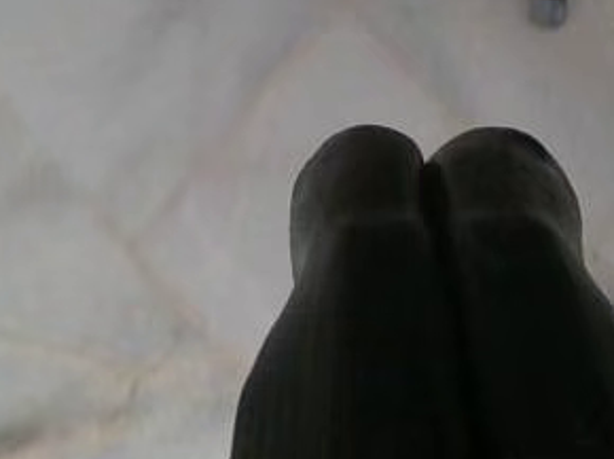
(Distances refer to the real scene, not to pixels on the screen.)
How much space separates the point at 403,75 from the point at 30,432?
0.371 meters

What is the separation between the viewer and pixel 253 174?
608 millimetres

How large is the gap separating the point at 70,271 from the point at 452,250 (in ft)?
1.955

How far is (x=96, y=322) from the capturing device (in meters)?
0.640

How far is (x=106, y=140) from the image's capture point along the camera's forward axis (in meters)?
0.626

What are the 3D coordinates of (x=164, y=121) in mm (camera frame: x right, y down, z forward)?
(-101, -78, 618)

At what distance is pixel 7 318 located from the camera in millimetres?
649

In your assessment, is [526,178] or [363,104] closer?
[526,178]

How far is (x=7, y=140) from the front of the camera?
2.095 ft

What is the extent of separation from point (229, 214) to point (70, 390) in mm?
172

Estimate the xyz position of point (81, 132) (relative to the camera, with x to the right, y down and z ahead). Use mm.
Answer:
(-162, -71, 629)

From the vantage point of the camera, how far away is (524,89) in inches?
22.26

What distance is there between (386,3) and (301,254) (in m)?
0.519

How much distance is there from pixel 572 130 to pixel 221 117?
0.242 metres

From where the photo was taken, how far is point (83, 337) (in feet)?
2.107

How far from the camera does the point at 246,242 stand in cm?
61.3

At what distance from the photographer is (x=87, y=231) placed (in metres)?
0.635

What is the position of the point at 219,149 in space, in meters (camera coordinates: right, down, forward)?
(-0.062, -0.057, 0.611)

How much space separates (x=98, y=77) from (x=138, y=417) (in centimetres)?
24.4
